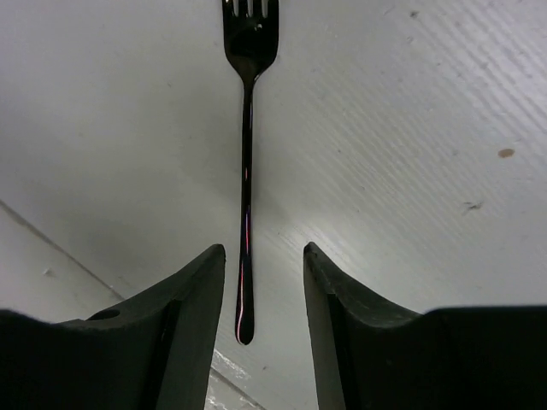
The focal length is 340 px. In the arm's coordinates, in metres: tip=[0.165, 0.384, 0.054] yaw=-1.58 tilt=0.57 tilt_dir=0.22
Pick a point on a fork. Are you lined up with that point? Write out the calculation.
Fork: pixel (251, 29)
Spot straight below the gripper: (272, 230)
Gap right in the image ~ -0.005 m
Gap up in the image ~ 0.090 m
Image right, in the arm's axes = (cos(yaw), sin(yaw)) = (cos(-1.58), sin(-1.58)) = (-0.009, -1.000)
Image up, in the arm's axes = (-sin(yaw), cos(yaw)) = (1.000, -0.009)
Move = gap right * image right + gap up * image up = -0.005 * (-0.009, -1.000) + 0.090 * (1.000, -0.009) = (0.090, 0.004) m
Target = tip + move = (0.165, 0.384) + (0.090, 0.004) = (0.255, 0.388) m
Length of the move = sqrt(0.090**2 + 0.004**2) = 0.090 m
Lined up (within 0.02 m)? 0.090 >= 0.02, so no
